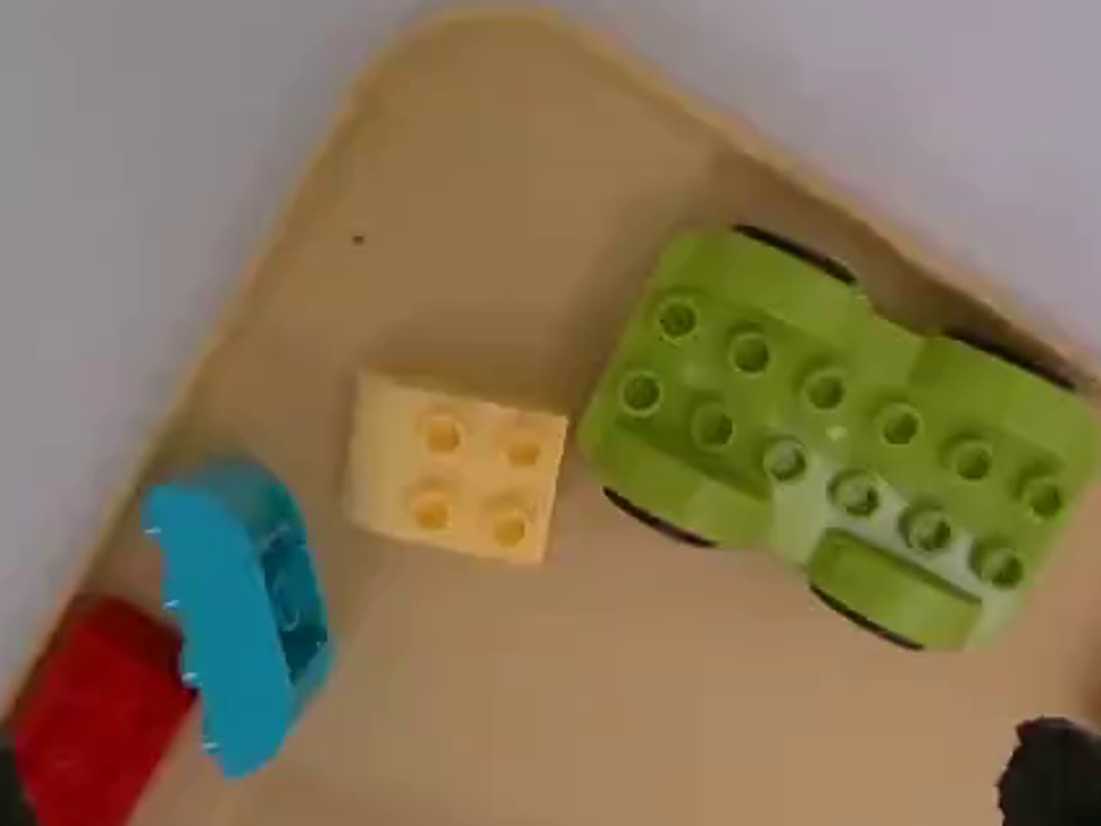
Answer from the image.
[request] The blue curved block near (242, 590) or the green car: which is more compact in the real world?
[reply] the blue curved block
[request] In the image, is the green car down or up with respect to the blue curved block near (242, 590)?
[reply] up
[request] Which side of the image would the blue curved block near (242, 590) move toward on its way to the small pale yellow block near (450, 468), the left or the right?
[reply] right
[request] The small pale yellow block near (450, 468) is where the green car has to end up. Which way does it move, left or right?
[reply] left
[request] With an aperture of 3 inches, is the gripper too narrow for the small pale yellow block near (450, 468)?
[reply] no
